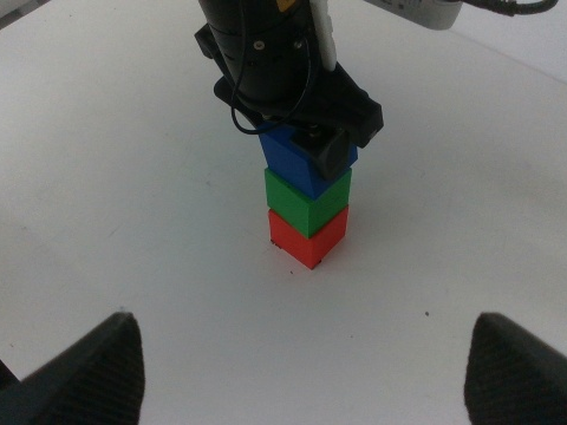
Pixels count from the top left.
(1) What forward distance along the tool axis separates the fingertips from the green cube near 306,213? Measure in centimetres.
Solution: approx. 27.4 cm
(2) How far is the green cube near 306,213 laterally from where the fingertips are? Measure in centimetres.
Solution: 1.4 cm right
